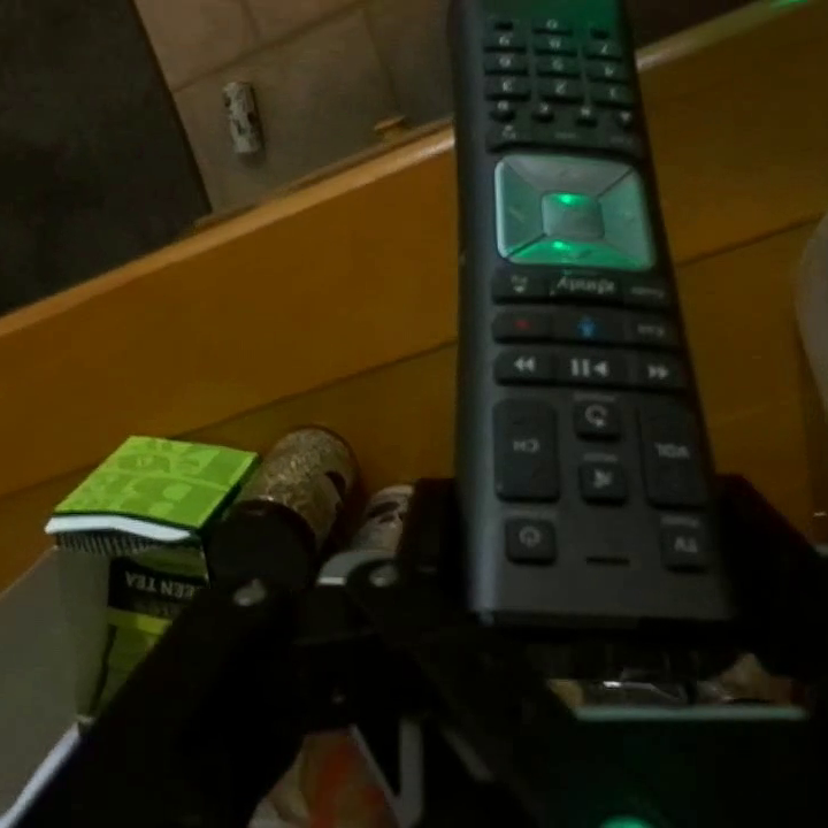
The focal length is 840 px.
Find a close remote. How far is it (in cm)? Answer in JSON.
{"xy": [582, 444], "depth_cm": 14.6}
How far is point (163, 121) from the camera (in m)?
1.296
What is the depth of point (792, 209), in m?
0.359
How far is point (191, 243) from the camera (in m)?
0.410
